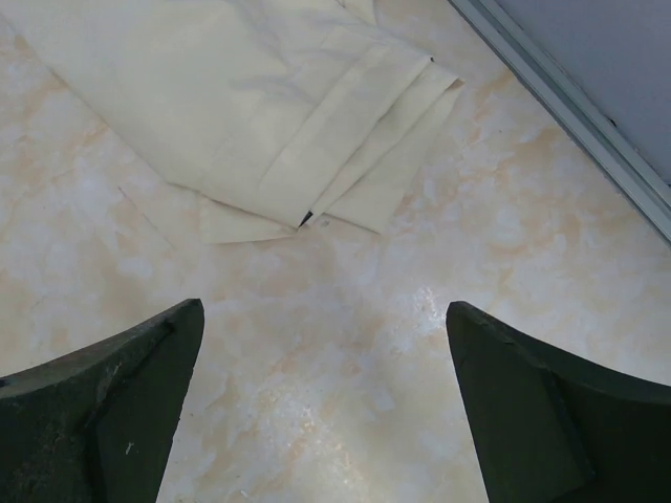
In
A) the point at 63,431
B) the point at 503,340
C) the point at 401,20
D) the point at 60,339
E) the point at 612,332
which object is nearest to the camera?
the point at 63,431

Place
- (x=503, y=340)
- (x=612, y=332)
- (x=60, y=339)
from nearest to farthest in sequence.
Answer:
(x=503, y=340)
(x=612, y=332)
(x=60, y=339)

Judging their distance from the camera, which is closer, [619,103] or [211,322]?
[211,322]

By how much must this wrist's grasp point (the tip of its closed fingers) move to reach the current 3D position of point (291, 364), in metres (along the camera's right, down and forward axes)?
(-0.024, 0.050, 0.116)

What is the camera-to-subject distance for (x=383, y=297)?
26.8cm

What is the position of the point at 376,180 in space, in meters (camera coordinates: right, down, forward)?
(0.027, -0.048, 0.263)

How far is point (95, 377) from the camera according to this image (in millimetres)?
85

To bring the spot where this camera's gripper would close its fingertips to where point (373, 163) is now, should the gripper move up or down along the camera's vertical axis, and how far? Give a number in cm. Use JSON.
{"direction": "up", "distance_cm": 7.6}

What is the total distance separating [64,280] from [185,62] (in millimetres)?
171

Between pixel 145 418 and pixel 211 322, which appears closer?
pixel 145 418

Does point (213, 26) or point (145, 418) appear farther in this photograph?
point (213, 26)

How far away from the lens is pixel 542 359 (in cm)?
9.1

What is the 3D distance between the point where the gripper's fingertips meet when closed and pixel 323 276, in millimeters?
124

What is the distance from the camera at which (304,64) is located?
0.884ft

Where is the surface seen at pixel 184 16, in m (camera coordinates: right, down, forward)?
(-0.096, -0.151, 0.258)

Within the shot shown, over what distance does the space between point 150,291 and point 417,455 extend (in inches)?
8.05

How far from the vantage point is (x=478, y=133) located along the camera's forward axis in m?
0.282

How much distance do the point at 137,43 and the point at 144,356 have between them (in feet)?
0.769

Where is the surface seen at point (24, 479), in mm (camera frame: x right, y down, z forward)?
(-51, 36, 66)

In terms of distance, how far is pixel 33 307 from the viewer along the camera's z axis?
284 millimetres

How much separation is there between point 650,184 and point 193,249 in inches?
12.53

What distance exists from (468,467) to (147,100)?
0.995ft

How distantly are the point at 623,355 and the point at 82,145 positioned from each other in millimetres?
397

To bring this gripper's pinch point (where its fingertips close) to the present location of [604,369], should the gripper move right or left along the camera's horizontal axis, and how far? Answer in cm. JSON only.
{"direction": "right", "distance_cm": 6.2}

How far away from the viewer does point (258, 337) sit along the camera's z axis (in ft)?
0.884

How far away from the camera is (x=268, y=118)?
0.251m

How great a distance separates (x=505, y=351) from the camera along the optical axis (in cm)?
10.2
